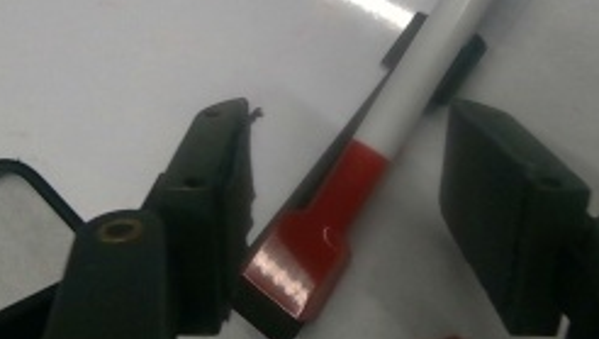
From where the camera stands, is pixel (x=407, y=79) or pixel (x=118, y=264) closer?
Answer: Pixel (x=118, y=264)
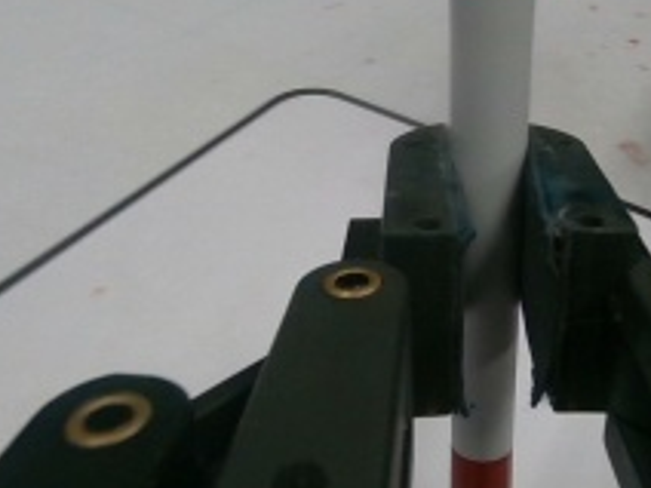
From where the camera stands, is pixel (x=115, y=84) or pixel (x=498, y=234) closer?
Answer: Pixel (x=498, y=234)
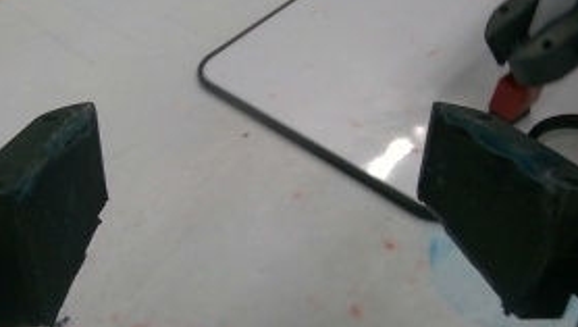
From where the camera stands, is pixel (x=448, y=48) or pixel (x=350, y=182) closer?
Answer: Pixel (x=350, y=182)
